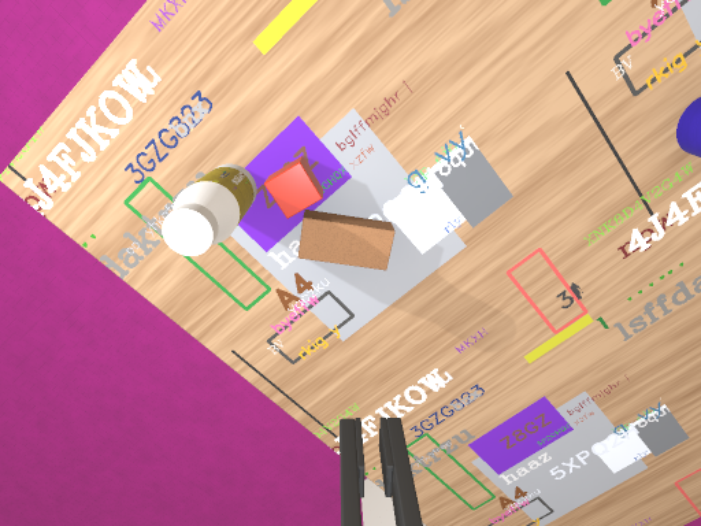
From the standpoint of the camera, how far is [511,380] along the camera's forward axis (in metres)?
0.453

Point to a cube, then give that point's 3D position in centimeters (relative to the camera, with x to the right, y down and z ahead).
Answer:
(295, 186), at (-4.4, -6.0, 32.9)

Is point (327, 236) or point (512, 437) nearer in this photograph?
point (327, 236)

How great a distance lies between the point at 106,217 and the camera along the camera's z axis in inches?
14.41

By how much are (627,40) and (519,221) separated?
6.30 inches

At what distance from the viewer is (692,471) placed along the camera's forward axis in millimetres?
520

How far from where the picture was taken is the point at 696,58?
0.335 metres

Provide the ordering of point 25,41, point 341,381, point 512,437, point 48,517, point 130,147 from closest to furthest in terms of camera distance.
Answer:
point 130,147 < point 341,381 < point 512,437 < point 25,41 < point 48,517

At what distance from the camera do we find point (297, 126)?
343 millimetres

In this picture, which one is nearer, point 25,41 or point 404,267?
point 404,267

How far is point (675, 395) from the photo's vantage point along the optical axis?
0.471 m

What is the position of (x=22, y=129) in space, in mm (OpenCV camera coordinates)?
(-856, -348, 1090)

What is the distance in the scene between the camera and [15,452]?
1508 mm

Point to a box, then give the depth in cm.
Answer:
[345, 240], 35.5 cm

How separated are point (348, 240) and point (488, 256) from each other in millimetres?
139

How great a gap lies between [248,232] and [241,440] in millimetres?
1370

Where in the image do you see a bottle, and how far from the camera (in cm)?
(208, 210), 25.8 cm

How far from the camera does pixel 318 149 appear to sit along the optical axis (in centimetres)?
35.1

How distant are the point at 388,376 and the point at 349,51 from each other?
0.311m

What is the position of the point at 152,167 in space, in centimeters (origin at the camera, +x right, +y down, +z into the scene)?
(-16.6, -8.0, 35.1)
